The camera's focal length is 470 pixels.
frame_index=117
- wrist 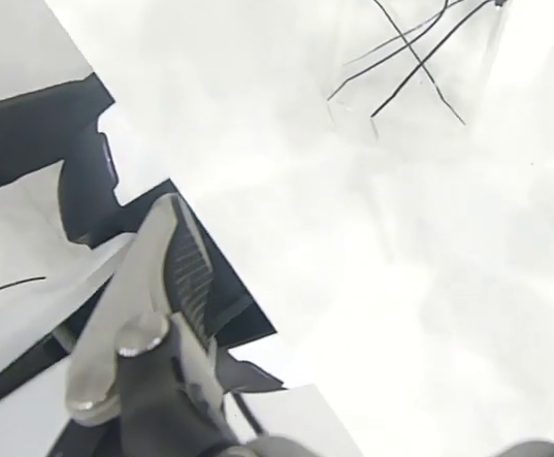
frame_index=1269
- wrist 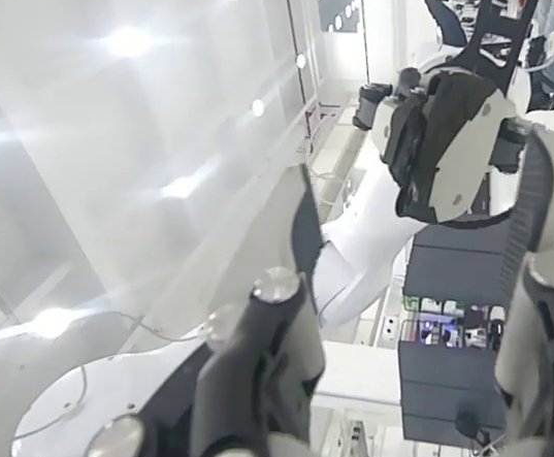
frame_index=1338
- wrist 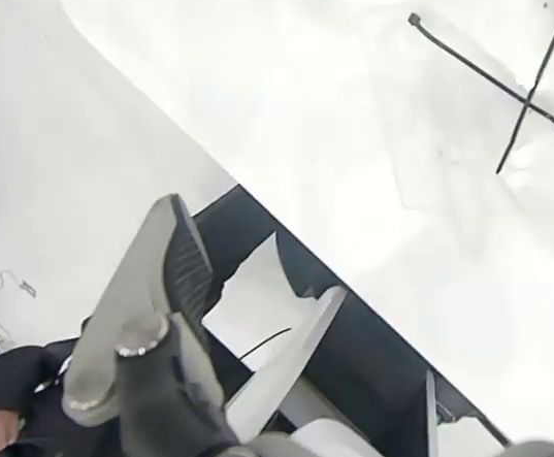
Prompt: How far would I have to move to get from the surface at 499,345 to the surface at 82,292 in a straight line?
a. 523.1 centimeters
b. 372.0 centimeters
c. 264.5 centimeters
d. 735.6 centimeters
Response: c.

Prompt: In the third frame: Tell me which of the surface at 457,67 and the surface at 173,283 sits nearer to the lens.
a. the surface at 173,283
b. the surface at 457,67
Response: a.

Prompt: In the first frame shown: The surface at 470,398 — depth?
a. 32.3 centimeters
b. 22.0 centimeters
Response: a.

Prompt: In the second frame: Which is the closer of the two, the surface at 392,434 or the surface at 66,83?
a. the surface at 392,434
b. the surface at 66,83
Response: b.

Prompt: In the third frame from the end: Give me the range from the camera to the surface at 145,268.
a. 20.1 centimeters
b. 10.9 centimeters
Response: b.

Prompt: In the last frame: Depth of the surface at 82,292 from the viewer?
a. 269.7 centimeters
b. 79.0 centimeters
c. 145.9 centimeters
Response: a.

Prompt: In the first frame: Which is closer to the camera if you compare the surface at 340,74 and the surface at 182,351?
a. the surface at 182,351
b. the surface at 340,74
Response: a.

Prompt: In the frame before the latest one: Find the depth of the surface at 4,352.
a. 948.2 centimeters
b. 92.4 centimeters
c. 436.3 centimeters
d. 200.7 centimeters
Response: c.

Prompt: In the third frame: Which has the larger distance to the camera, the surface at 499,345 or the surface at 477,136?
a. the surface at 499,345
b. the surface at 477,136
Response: a.

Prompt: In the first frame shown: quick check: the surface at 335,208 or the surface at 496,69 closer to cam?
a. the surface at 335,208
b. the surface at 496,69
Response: b.

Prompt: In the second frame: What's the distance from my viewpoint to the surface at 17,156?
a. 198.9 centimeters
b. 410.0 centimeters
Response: b.

